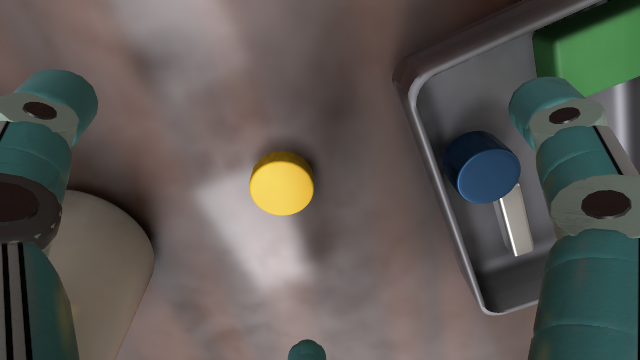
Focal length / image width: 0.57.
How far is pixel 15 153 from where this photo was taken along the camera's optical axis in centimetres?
7.5

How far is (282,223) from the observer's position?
183mm

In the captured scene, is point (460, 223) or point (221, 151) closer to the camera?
point (221, 151)

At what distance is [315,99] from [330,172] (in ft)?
0.115

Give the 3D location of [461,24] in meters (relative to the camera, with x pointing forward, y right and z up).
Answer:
(0.140, 0.053, 0.059)

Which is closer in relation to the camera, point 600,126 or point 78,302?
point 600,126

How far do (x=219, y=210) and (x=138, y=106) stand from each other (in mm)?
58

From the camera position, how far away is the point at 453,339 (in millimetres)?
235

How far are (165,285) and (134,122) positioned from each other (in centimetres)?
9.3

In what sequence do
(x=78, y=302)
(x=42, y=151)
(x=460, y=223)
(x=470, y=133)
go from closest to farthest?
(x=42, y=151) → (x=78, y=302) → (x=470, y=133) → (x=460, y=223)

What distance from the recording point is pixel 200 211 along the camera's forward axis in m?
0.177

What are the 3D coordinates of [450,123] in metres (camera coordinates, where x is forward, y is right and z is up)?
(0.157, 0.055, 0.024)

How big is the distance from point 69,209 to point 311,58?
0.383ft

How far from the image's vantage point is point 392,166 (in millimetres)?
169

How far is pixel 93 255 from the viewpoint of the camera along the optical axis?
14.4 centimetres

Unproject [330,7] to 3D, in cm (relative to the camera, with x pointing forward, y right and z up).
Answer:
(13.5, 0.4, 6.3)

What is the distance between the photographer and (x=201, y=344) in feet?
0.741

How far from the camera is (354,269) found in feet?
0.658

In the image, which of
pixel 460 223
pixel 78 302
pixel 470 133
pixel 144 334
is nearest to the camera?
pixel 78 302

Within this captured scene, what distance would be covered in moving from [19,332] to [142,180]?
4.91 inches

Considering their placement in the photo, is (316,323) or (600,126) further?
(316,323)

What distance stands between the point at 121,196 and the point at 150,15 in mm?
82

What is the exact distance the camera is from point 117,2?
5.15 inches
